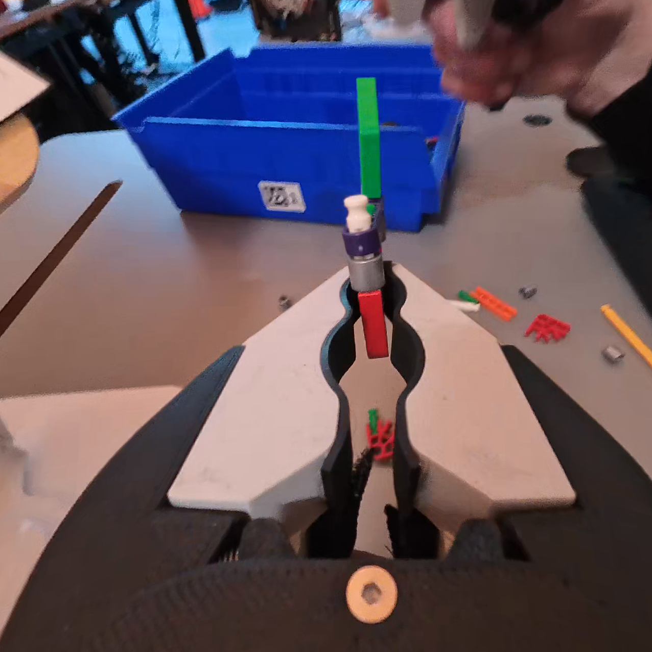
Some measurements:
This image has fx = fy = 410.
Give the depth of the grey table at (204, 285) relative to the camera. 14.7 inches
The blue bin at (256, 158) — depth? 14.3 inches
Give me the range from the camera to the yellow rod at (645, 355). 9.7 inches
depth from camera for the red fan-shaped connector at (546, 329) 10.7 inches
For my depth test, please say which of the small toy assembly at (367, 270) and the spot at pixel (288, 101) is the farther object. the spot at pixel (288, 101)
